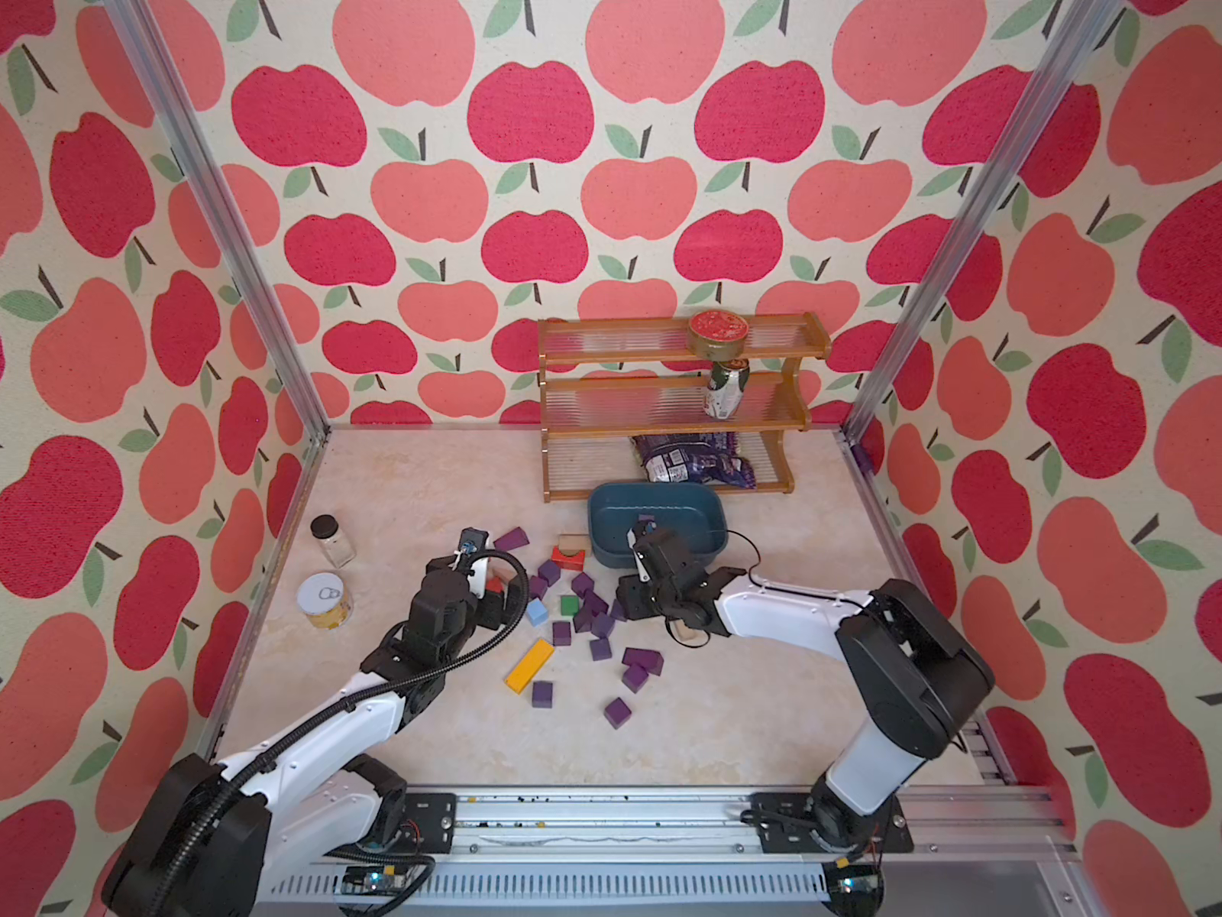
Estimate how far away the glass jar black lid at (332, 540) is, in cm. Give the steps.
Edge pixels: (317, 514), (346, 565)
Actual size ≈ 10.7 cm
Size in the image = √((346 - 317)² + (565 - 514)²) = 59 px
Focal length ≈ 560 px
Distance from the camera = focal length · actual size / size in the image = 560 · 10.7 / 59 = 101.6 cm
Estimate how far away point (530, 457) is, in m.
1.178
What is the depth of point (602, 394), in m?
1.198
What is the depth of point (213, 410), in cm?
89.1
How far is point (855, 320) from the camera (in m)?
1.074
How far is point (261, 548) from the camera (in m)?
1.053
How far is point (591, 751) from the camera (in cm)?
82.1
